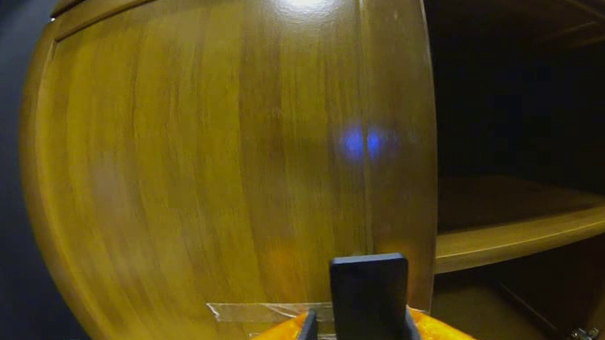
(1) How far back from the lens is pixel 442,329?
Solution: 8.8 cm
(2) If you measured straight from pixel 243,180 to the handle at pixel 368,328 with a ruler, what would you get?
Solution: 9.5 cm
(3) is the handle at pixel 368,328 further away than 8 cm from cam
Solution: Yes
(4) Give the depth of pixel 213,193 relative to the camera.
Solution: 13.4 cm
